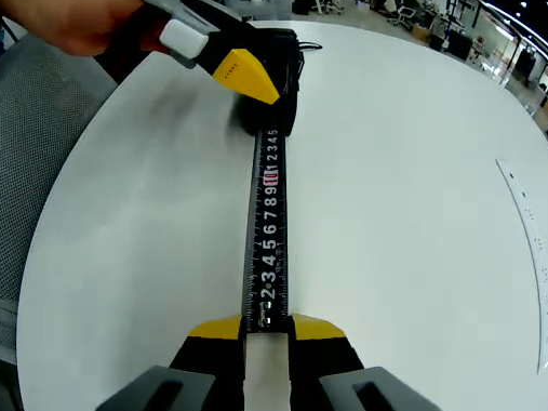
the point at 349,173 z-depth: 180 mm
distance camera to the point at 67,239: 146 mm
front-most of the point at 125,264, the point at 258,290: The point at 258,290
viewer distance to the point at 209,110: 223 mm
